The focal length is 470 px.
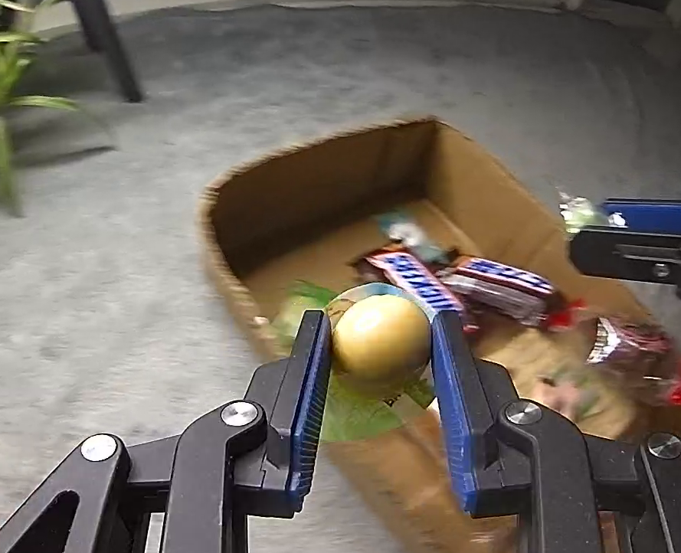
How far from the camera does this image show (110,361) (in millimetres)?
216

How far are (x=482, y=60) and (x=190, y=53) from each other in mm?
325

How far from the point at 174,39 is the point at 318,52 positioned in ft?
0.462

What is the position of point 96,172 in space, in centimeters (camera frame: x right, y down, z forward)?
(-16.4, -6.2, 27.8)

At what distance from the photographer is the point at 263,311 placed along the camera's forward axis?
246 mm

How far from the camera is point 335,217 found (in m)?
0.291

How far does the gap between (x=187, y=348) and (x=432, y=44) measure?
424 mm

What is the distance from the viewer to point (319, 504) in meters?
0.200

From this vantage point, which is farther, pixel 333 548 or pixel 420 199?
pixel 420 199

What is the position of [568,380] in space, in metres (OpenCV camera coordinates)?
(0.113, 0.056, 0.217)

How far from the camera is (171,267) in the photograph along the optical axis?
25.4 centimetres

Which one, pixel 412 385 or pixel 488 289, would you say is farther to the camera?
pixel 488 289

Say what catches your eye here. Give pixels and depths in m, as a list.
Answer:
- round snack (381,335): 0.118 m

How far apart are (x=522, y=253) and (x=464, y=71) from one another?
0.897ft

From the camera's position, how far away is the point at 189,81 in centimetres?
35.1

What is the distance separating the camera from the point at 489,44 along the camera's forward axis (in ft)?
1.682

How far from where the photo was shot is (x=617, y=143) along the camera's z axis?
448 millimetres
